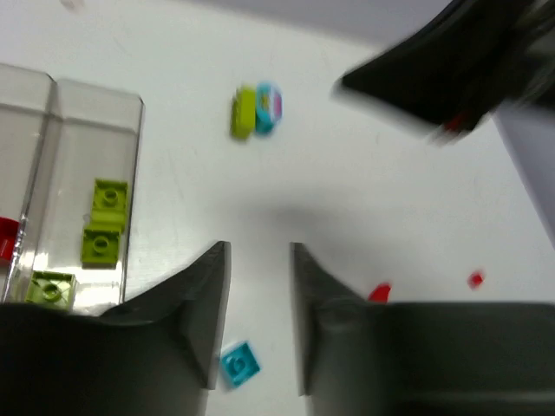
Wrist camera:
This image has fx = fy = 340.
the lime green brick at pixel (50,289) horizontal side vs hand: left
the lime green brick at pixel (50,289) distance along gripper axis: 4.7 centimeters
